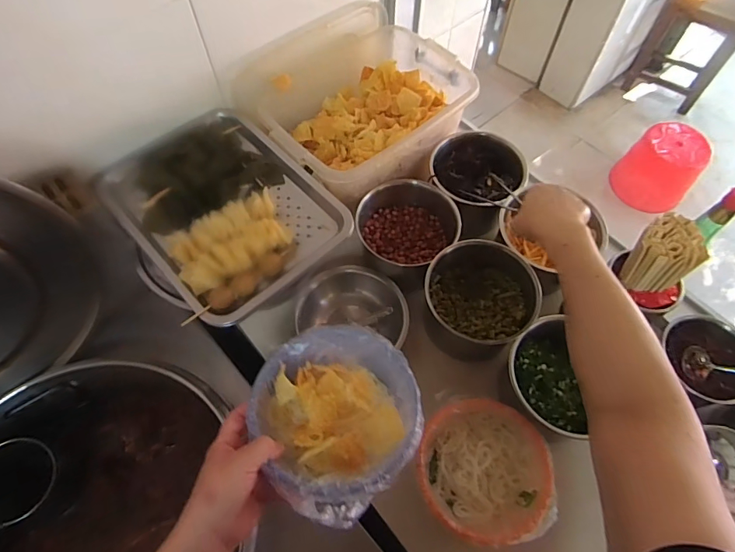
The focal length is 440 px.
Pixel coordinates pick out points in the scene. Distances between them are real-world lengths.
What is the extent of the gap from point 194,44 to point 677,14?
233.6cm

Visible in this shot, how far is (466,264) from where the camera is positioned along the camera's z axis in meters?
0.796

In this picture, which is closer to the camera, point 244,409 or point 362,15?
point 244,409

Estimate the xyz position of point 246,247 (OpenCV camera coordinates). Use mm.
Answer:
(-163, -39, 601)

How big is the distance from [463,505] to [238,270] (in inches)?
18.47

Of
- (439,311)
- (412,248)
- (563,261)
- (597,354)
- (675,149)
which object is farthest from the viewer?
(675,149)

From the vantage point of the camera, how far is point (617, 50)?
2.107 m

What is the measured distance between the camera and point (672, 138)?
6.251 feet

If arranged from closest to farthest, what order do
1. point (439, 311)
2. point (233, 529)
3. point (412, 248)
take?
point (233, 529) → point (439, 311) → point (412, 248)

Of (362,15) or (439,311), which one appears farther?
(362,15)

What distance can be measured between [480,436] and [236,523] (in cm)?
39.1

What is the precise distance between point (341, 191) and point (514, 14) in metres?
1.944

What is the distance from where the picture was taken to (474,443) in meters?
0.668

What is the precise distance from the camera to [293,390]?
506 mm

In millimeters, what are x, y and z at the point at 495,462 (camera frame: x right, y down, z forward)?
(190, 276, 659)

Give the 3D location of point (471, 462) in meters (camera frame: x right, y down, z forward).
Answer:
(0.154, 0.275, 0.655)

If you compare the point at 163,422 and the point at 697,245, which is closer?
the point at 697,245

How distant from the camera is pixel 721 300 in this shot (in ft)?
6.345

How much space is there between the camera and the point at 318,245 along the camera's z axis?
0.647 m

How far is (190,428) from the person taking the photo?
82.3cm

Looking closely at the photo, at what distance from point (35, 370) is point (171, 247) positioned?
33.6 centimetres

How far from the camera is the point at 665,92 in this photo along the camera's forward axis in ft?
7.427

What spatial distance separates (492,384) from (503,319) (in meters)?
0.121
